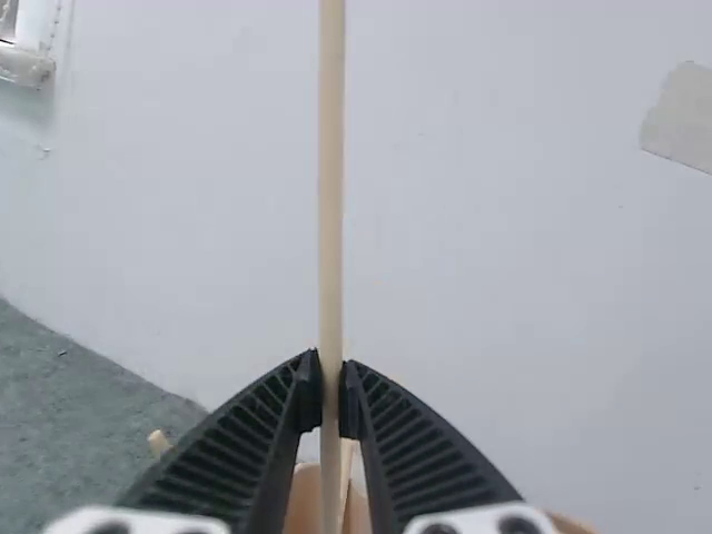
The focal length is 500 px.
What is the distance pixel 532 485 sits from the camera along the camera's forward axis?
0.383 m

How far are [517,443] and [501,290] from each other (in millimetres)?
118

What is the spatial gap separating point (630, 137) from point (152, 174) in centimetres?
36.3

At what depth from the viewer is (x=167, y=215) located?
43.3 centimetres

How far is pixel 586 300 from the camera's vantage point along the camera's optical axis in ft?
1.152

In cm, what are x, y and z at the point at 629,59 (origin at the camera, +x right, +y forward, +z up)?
(17.2, 31.4, 12.5)

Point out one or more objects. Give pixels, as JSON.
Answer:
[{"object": "chopstick", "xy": [330, 166]}]

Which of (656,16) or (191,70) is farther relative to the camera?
(191,70)

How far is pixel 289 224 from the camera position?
0.402m

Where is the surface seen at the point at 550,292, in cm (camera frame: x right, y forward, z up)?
(14.0, 35.8, -2.1)

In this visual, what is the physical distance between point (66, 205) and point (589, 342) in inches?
17.64

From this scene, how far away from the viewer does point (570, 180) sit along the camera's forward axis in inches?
13.31

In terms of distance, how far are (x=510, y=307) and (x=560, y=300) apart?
0.034 meters

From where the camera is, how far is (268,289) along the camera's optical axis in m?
0.418

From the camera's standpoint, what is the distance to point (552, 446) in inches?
14.74

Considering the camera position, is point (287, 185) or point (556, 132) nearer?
point (556, 132)

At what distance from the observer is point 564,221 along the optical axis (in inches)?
13.57
